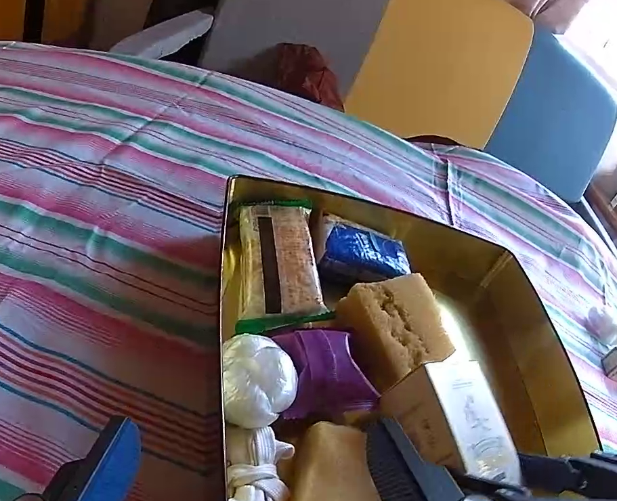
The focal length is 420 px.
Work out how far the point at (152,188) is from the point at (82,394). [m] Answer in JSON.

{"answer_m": 0.188}

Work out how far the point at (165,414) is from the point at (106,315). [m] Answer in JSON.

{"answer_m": 0.073}

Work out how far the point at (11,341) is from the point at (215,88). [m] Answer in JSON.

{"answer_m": 0.407}

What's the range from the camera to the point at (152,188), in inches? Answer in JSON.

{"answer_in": 12.7}

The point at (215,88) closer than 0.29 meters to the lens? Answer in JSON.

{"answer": false}

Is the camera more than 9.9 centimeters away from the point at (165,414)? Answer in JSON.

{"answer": true}

